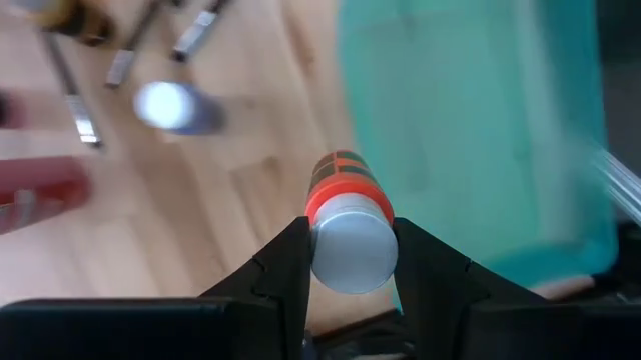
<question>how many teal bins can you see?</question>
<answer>one</answer>
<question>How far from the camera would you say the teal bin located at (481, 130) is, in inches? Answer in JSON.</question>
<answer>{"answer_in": 12.2}</answer>
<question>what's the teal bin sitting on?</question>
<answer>a wooden surface</answer>
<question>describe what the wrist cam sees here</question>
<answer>A black gripper holds a small cylindrical item with a silvery end and an orange-red and dark body above a wooden surface, with a teal bin on the right and several blurry items on the left.</answer>
